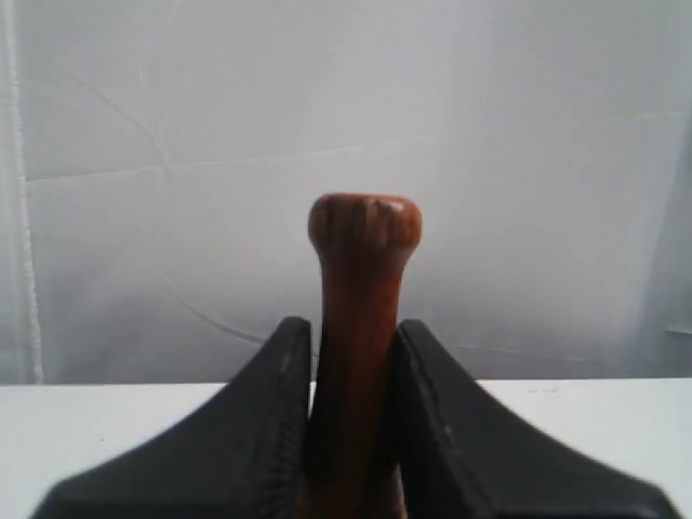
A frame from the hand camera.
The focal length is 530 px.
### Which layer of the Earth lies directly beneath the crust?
The mantle lies directly beneath the Earth's crust.

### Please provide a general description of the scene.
A reddish-brown, elongated object with a flared, knob-like top stands upright between two dark gripper fingers. Behind it are a plain white surface and a pale grey, slightly creased backdrop.

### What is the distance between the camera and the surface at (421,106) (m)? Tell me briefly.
Close to 0.459m.

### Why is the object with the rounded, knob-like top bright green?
The object with the rounded, knob-like top is not bright green; it is reddish-brown.

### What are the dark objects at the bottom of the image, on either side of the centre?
They are the fingers of a gripper.

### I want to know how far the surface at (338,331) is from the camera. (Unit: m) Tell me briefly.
Looks like 0.105m.

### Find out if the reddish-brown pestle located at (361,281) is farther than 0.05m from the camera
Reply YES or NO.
YES.

